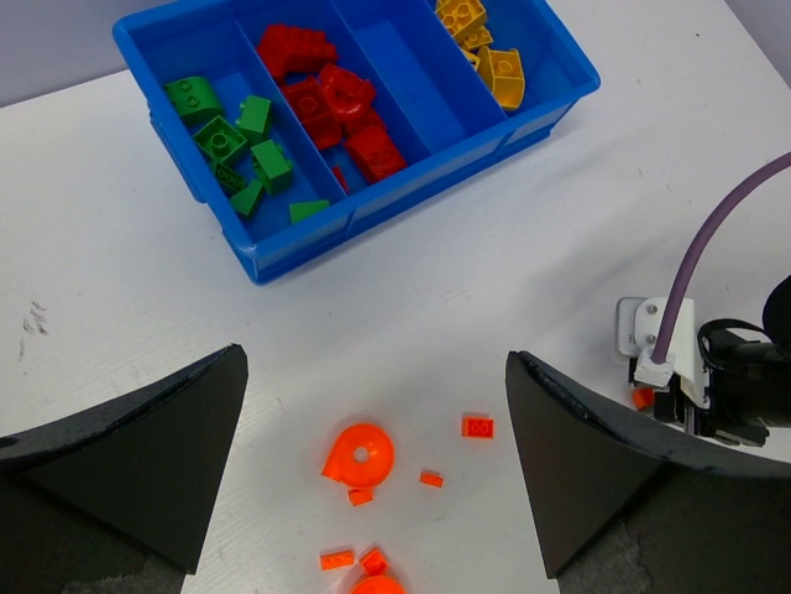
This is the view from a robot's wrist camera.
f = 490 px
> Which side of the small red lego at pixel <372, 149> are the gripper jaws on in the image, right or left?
right
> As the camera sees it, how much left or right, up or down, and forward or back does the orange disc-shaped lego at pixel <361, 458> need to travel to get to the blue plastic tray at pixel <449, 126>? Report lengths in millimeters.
right 79 millimetres, then up 290 millimetres, then forward 100 millimetres
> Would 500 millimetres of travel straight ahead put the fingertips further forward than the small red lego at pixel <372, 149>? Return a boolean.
true
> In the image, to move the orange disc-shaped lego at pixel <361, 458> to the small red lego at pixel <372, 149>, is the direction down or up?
up
